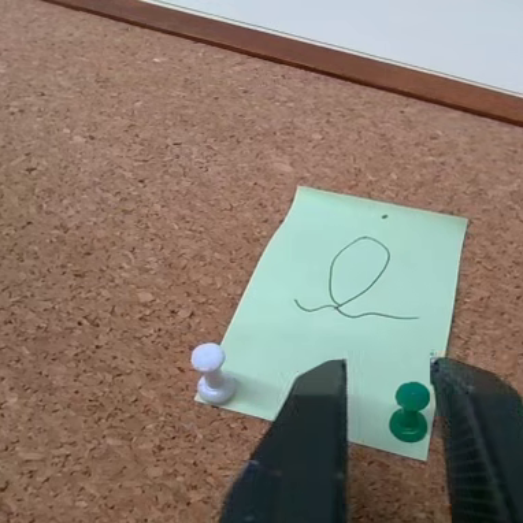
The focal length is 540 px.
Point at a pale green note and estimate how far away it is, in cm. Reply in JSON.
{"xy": [301, 318], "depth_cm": 12.9}
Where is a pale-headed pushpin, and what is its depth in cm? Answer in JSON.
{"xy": [215, 386], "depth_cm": 11.1}
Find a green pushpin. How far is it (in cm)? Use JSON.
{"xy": [407, 425], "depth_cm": 11.2}
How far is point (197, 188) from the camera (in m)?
0.158
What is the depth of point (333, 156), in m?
0.173
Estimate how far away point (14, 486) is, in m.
0.100
